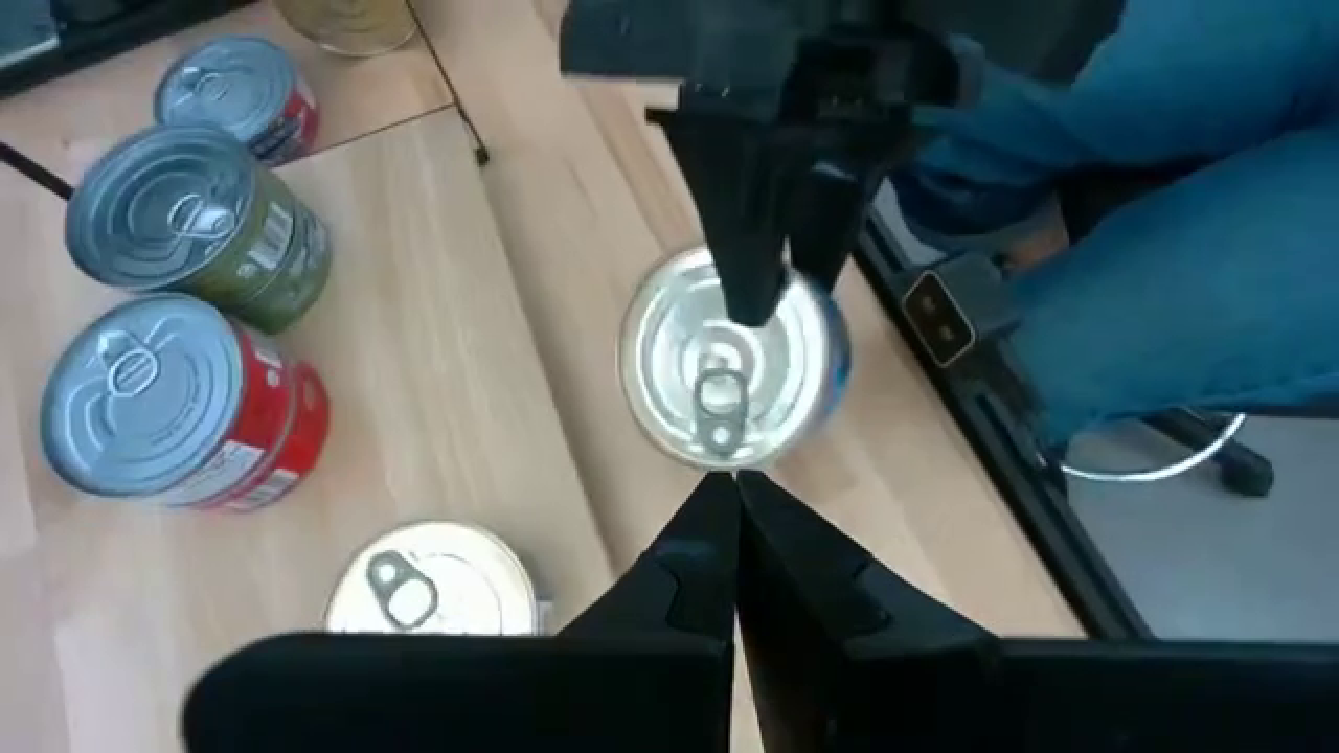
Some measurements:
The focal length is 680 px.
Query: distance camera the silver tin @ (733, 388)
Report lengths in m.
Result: 0.244
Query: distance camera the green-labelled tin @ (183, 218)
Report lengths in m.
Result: 0.287
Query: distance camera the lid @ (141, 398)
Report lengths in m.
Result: 0.260
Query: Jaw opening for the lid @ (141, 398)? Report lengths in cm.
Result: 7.3
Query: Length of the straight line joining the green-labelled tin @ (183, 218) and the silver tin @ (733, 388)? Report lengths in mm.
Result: 246
